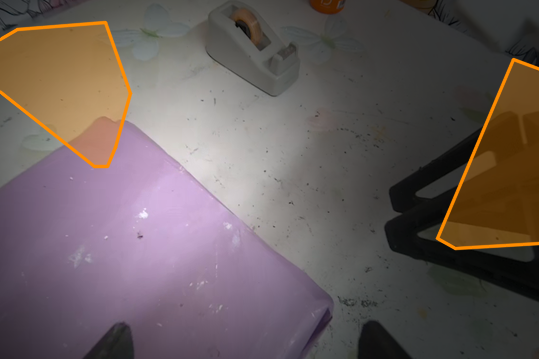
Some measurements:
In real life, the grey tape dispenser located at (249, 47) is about 12.4 centimetres long.
